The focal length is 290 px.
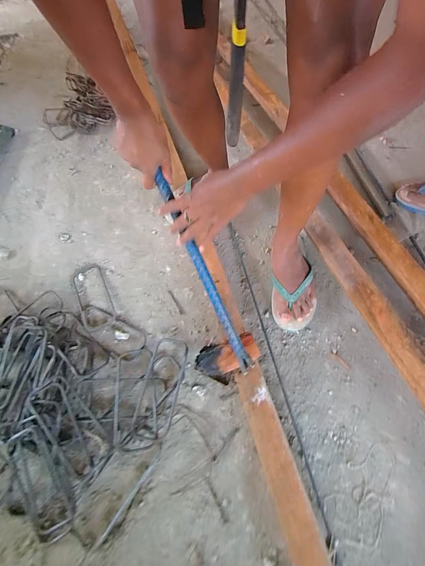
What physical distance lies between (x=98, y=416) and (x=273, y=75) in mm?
1549

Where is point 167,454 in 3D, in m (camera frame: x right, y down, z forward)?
(-0.090, 0.342, 0.659)

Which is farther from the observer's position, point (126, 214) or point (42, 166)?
point (42, 166)

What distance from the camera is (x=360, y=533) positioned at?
57.0 centimetres

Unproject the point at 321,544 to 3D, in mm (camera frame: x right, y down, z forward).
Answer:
(181, 417, 535)

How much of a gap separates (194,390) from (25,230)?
76.5 centimetres

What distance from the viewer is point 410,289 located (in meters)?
0.65

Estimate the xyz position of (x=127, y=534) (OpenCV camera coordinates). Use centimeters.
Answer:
(-15.4, 45.2, 61.7)

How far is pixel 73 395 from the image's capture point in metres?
0.69

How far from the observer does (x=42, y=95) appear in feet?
4.27

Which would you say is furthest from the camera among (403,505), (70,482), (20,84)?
(20,84)

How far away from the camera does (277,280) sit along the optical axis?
2.347 feet

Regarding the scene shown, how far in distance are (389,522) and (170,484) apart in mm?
404

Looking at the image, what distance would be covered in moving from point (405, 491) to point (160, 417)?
48.7cm

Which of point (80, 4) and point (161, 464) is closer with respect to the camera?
point (80, 4)

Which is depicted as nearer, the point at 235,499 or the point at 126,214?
the point at 235,499

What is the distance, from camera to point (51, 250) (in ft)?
3.00

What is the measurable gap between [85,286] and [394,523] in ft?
2.79

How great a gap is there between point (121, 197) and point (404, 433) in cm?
99.1

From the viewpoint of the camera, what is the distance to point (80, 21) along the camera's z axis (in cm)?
30.4

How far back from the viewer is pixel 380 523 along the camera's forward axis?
57.1 cm

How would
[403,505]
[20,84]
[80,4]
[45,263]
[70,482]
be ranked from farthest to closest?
[20,84]
[45,263]
[70,482]
[403,505]
[80,4]

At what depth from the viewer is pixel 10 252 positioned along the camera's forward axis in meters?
0.93
